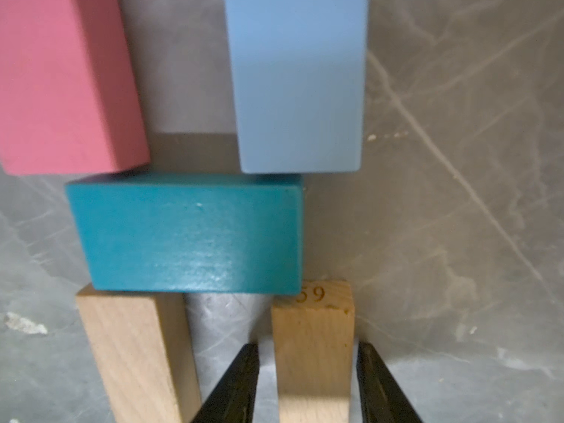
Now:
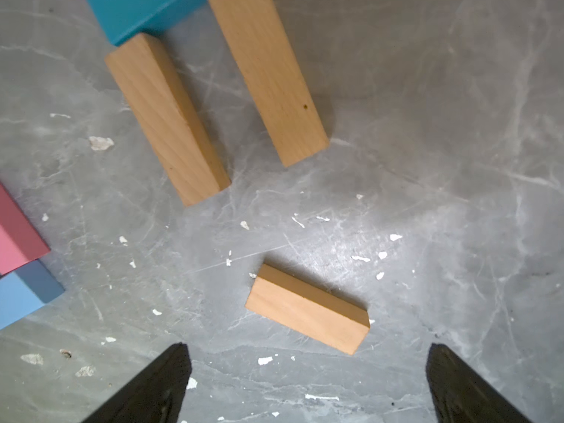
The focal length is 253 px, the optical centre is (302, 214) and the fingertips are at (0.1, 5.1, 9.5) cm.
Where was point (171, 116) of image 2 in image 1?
[156, 389]
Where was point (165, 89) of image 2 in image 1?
[160, 363]
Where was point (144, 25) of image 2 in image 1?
[159, 291]
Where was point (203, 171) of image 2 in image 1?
out of view
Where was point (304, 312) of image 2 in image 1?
out of view
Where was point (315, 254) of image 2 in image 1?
out of view
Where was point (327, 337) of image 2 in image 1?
out of view
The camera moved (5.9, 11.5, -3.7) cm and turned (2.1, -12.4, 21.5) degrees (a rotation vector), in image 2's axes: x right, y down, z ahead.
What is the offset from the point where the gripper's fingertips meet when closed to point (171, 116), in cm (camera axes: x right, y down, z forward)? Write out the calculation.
Same point in image 1: (156, 389)
Lens distortion: small
With the camera's turn undone = (156, 389) rotated by (-2.1, 12.4, -21.5) degrees = (288, 421)
Shift in y = 421 - 116 = 305 px
Pixels from centre = 421 - 214 = 207 px
Depth = (focal length * move down - pixels from centre * move ahead) / shift = (253 * 11.5 - 207 * (-3.7)) / 305 = (2909.5 - (-765.9)) / 305 = 3675.4 / 305 = 12.1 cm
Right of the camera ~ -6.3 cm
Down from the camera ~ -4.4 cm
From the fingertips = (right, down, depth) - fingertips = (-6.3, -4.4, 12.1) - (0.1, 5.1, 9.5) = (-6.4, -9.5, 2.6) cm
If I closed now, would that point be between the fingertips? no
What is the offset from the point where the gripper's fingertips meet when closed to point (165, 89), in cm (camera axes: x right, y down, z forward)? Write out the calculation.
Same point in image 1: (160, 363)
Lens distortion: small
With the camera's turn undone = (160, 363) rotated by (-2.1, 12.4, -21.5) degrees = (282, 395)
Shift in y = 395 - 89 = 306 px
Pixels from centre = 395 - 214 = 181 px
Depth = (focal length * move down - pixels from centre * move ahead) / shift = (253 * 11.5 - 181 * (-3.7)) / 306 = (2909.5 - (-669.7)) / 306 = 3579.2 / 306 = 11.7 cm
Right of the camera ~ -6.4 cm
Down from the camera ~ -5.4 cm
From the fingertips = (right, down, depth) - fingertips = (-6.4, -5.4, 11.7) - (0.1, 5.1, 9.5) = (-6.5, -10.5, 2.2) cm
If I closed now, would that point be between the fingertips? no
